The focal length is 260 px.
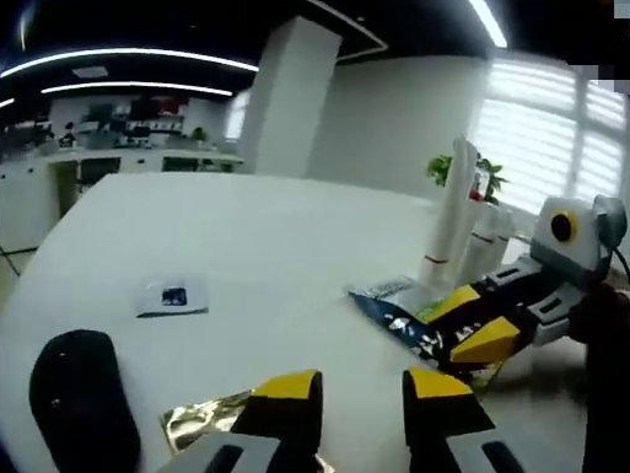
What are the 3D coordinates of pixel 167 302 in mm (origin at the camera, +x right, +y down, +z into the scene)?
(-123, 51, 184)

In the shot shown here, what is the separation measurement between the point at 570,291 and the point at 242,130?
3419mm

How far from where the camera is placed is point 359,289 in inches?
10.53

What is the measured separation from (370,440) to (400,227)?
1.808 feet

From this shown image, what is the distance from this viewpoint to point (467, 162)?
0.869 feet

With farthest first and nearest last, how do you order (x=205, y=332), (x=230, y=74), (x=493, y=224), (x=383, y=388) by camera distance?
(x=230, y=74) → (x=493, y=224) → (x=205, y=332) → (x=383, y=388)

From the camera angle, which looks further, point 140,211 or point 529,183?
point 529,183

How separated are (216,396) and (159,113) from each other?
6.046m

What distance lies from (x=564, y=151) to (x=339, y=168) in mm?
2902

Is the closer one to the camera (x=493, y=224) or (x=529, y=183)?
(x=493, y=224)

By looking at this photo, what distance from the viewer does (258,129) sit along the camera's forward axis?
107.19 inches

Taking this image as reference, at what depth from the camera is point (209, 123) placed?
211.31 inches

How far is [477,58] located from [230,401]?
3387 mm

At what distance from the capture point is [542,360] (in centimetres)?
16.1

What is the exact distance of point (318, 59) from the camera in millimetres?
2629

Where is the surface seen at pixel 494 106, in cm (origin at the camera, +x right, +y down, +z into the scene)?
(177.5, -141.4, 198.2)

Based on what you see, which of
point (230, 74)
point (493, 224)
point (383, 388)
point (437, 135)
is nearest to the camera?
point (383, 388)

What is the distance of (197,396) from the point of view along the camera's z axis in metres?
0.113

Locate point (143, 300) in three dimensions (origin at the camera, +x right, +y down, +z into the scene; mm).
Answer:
(-146, 49, 178)

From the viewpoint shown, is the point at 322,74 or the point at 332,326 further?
the point at 322,74

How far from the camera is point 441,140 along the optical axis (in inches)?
97.86

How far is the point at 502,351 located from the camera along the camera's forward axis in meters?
0.127

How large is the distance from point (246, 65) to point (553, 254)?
5.116 m
